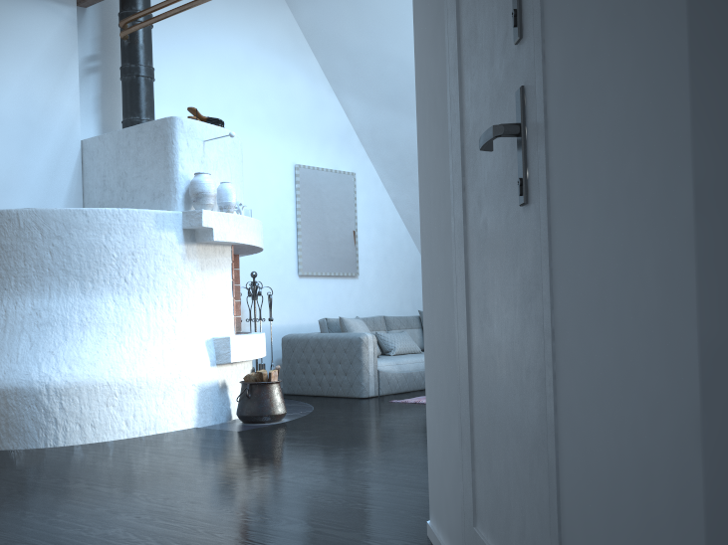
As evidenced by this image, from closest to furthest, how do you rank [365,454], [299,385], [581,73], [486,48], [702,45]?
[702,45], [581,73], [486,48], [365,454], [299,385]

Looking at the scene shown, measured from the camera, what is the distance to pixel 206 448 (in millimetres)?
5351

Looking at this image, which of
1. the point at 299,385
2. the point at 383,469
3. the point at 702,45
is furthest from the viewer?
the point at 299,385

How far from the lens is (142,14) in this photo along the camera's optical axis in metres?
7.12

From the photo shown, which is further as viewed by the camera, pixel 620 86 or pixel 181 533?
pixel 181 533

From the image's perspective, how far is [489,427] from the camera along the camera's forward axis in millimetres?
2055

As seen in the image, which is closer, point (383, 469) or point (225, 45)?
point (383, 469)

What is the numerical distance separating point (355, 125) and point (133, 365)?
16.5 feet

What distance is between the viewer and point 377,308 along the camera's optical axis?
10.4 m

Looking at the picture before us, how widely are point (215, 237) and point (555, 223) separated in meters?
5.28

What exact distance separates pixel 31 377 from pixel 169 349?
102cm

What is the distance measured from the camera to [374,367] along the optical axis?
27.2 feet

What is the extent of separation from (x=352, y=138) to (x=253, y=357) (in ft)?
13.1

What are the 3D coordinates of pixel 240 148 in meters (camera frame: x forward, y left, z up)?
(7.43, 1.04, 1.04)

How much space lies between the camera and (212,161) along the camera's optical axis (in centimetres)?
687

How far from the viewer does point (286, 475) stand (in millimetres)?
4336

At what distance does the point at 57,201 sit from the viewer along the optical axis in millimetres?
7086

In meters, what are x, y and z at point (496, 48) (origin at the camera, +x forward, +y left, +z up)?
(1.89, -0.28, 0.47)

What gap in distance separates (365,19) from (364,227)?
2358mm

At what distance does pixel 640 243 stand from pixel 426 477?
325 centimetres

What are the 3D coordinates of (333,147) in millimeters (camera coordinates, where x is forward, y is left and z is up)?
(9974, 349, 1399)

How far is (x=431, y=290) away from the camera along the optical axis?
2.92 metres
